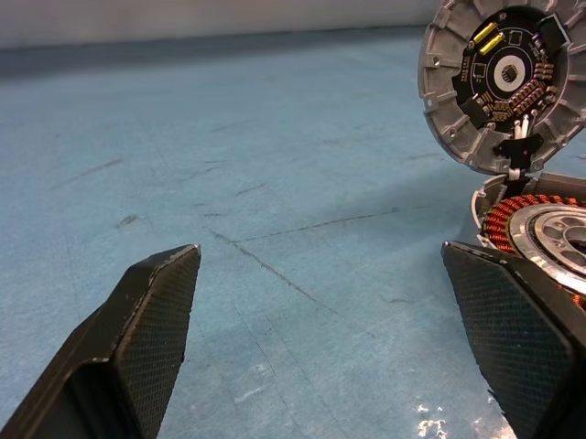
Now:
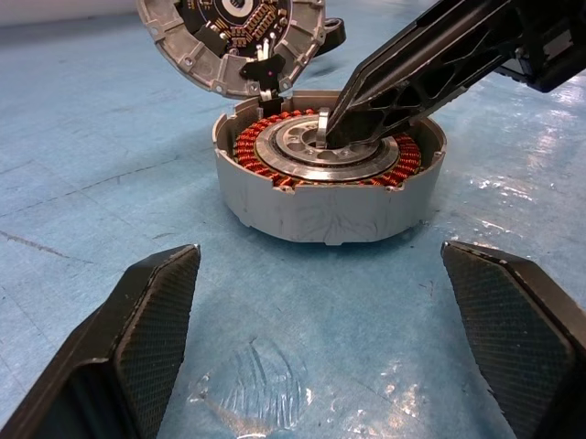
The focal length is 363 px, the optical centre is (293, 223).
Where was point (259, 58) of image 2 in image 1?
[516, 135]
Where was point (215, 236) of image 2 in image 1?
[451, 315]
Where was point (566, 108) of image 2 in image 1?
out of view
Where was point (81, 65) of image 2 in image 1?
[286, 85]
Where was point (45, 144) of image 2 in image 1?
[272, 169]
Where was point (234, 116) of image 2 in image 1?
[483, 194]
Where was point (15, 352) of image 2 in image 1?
[289, 391]
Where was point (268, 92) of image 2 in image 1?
[517, 171]
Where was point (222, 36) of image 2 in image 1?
[484, 109]
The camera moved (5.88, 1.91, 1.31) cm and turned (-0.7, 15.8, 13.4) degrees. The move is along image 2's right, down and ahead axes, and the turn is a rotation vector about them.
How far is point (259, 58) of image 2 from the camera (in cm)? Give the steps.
In image 1: (516, 135)
Lens distortion: small
Without the rotation = (516, 135) rotated by (0.7, -15.8, -13.4) degrees = (374, 107)
Parallax in x = 374 - 259 = 115 px
Pixels from centre = 374 - 293 = 81 px
Depth = (focal length * move right - pixels from centre * move ahead) / parallax = (363 * 5.88 - 81 * 1.31) / 115 = (2134.44 - 106.11) / 115 = 2028.33 / 115 = 17.6 cm
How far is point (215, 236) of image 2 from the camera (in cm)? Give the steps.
In image 1: (451, 315)
Lens distortion: small
Without the rotation = (451, 315) rotated by (0.7, -15.8, -13.4) degrees = (357, 278)
Parallax in x = 357 - 215 = 142 px
Pixels from centre = 357 - 293 = 64 px
Depth = (focal length * move right - pixels from centre * move ahead) / parallax = (363 * 5.88 - 64 * 1.31) / 142 = (2134.44 - 83.84) / 142 = 2050.6 / 142 = 14.4 cm
